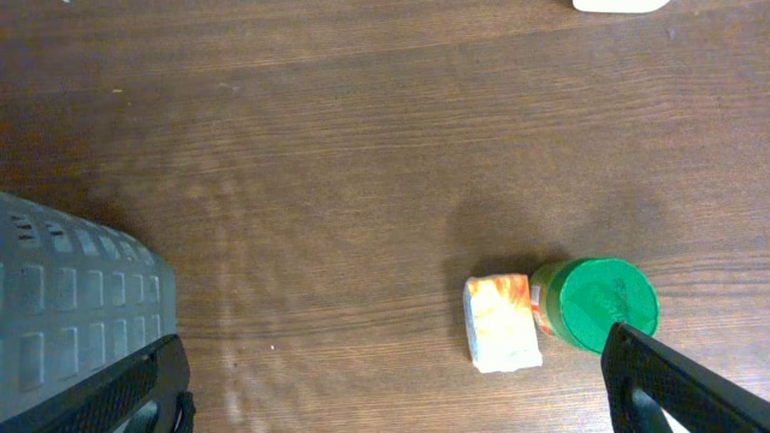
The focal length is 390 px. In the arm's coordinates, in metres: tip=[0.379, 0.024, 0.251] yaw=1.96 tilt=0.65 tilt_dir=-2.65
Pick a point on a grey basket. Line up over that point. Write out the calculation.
Grey basket: pixel (87, 284)
Where the gripper would land: (406, 310)
Error right in the image: about -0.195 m
Error up in the image: about 0.018 m
Image right, in the arm's axes = (cos(yaw), sin(yaw)) = (cos(1.96), sin(1.96)) = (-0.379, 0.925)
Image up, in the arm's axes = (-sin(yaw), cos(yaw)) = (-0.925, -0.379)
Move = error right * image right + error up * image up = -0.195 * (-0.379, 0.925) + 0.018 * (-0.925, -0.379) = (0.057, -0.187) m
New position = tip + move = (0.379, 0.024) + (0.057, -0.187) = (0.436, -0.163) m
Distance to move = sqrt(0.057^2 + (-0.187)^2) = 0.195 m
Lined up before moving (within 0.02 m)? 0.195 >= 0.02, so no
